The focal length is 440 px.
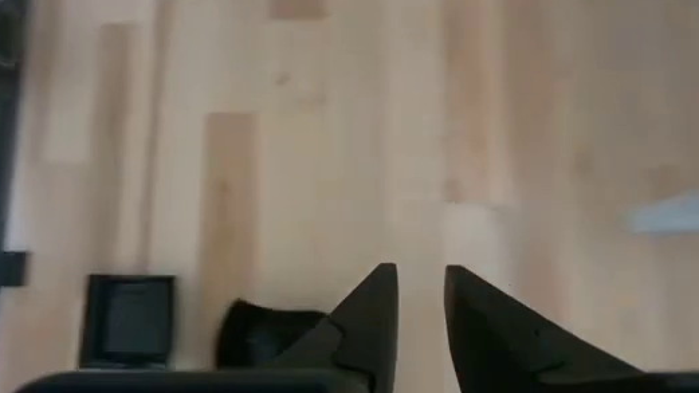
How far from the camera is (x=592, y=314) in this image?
291 mm

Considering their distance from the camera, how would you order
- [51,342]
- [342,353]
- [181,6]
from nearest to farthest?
1. [342,353]
2. [51,342]
3. [181,6]

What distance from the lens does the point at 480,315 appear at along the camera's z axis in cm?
7.6

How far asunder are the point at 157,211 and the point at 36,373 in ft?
0.450

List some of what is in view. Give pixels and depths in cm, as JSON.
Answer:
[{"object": "single square plate", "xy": [132, 319], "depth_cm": 30.5}]

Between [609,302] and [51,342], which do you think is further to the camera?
[51,342]

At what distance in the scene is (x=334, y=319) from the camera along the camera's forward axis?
7.4 centimetres

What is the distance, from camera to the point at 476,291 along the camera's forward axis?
86 mm

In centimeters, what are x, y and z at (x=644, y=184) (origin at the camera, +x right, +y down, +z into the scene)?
(21.9, -0.9, 30.5)

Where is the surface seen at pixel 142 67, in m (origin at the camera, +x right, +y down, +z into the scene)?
(-0.160, -0.100, 0.350)

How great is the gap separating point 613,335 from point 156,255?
330mm

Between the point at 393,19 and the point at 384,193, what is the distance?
0.460ft

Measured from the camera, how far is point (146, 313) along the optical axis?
1.003 ft

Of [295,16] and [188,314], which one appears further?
[295,16]

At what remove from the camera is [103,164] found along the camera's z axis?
0.337 meters

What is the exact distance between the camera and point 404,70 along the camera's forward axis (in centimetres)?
33.4

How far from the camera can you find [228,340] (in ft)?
0.920

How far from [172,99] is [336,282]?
0.188 metres
